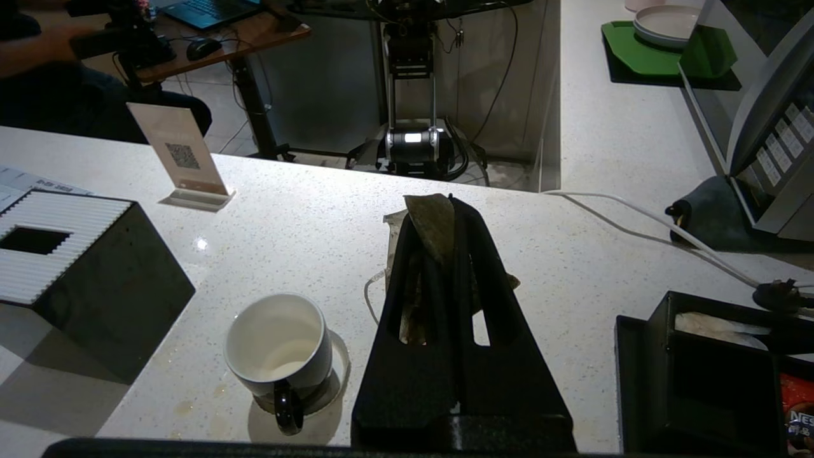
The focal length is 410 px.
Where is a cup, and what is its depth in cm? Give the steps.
Position in the image: (278, 336)
Edges: (247, 306), (318, 392)
Size in the image = sqrt((318 - 247)**2 + (392 - 306)**2) = 112 px
Real size ~ 10.5 cm
Depth = focal length * real size / size in the image = 410 * 10.5 / 112 = 38.4 cm
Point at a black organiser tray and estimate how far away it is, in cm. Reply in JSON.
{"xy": [699, 382], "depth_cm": 35.9}
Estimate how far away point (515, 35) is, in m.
1.484
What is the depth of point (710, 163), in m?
0.636
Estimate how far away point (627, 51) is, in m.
0.903
